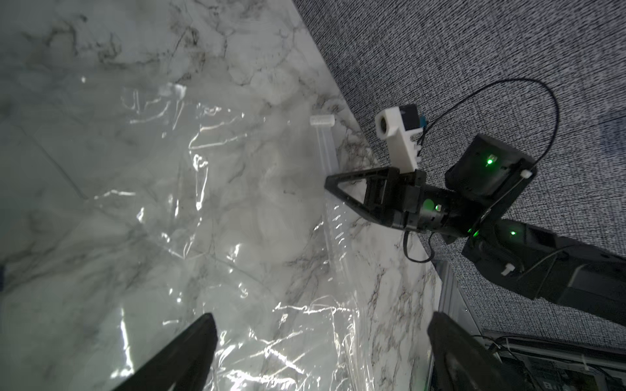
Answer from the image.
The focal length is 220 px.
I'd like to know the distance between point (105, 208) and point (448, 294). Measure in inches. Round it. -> around 26 inches
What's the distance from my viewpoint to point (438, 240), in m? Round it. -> around 0.56 metres
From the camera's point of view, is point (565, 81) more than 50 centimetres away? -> no
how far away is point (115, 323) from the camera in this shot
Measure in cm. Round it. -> around 15 centimetres
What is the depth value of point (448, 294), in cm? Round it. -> around 55 centimetres
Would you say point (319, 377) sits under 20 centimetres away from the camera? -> no
